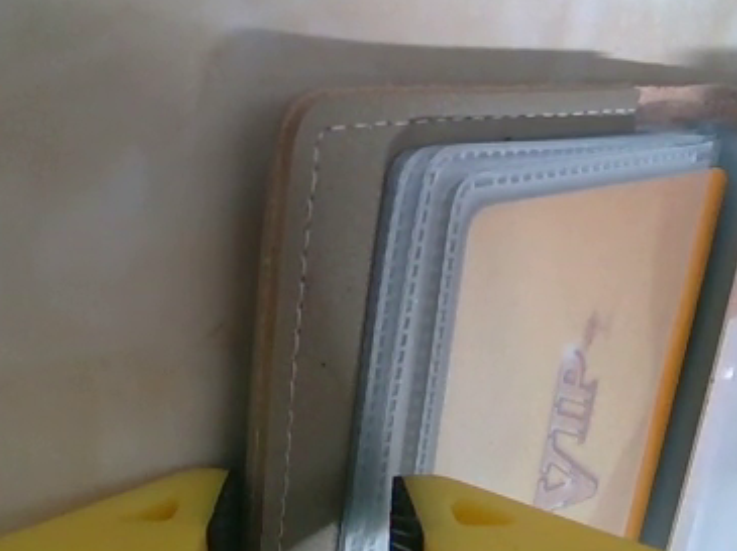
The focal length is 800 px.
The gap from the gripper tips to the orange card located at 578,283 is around 1.7 inches.
